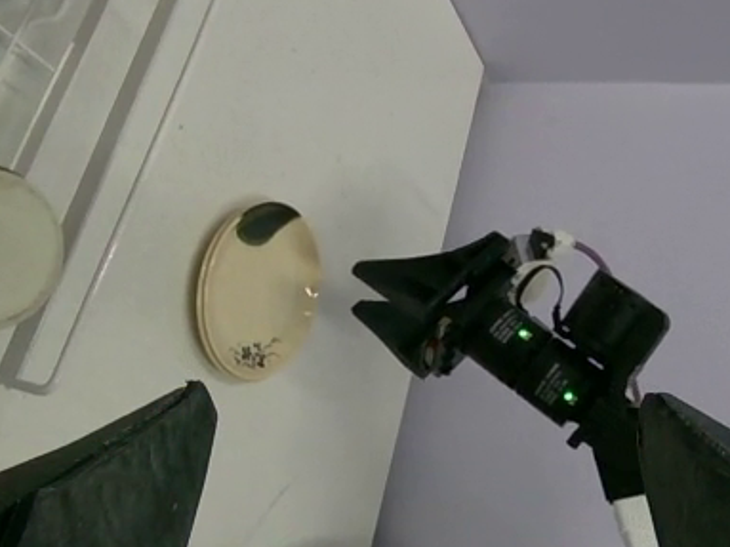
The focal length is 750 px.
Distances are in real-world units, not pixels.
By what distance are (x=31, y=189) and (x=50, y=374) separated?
79 mm

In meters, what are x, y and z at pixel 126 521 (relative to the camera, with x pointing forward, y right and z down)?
(0.115, -0.036, 0.037)

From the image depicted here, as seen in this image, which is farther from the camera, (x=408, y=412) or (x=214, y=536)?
(x=408, y=412)

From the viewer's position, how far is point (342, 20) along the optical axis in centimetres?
74.6

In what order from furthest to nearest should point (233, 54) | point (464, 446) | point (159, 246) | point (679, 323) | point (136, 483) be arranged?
point (464, 446) → point (679, 323) → point (233, 54) → point (159, 246) → point (136, 483)

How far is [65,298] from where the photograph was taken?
36.2cm

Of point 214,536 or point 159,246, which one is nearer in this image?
point 159,246

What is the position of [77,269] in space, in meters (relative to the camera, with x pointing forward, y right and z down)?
(0.382, -0.139, -0.001)

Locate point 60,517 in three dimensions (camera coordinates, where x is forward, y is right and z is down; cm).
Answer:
(9.7, -3.8, 3.1)

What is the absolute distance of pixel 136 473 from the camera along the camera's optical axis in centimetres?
11.9

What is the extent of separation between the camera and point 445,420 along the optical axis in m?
0.98

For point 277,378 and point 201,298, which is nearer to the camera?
point 201,298

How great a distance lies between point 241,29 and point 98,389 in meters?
0.30

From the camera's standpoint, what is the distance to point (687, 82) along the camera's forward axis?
3.216ft

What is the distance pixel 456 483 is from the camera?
94.5 cm

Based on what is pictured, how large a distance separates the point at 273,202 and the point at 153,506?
521 mm

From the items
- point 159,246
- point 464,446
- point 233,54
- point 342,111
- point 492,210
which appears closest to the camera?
point 159,246

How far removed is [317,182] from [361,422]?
0.29 m

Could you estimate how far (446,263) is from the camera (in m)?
0.59

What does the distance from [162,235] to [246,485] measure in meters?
0.25

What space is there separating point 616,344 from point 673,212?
47.1cm

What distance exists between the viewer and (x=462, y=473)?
3.101 ft

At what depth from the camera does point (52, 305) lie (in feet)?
1.17
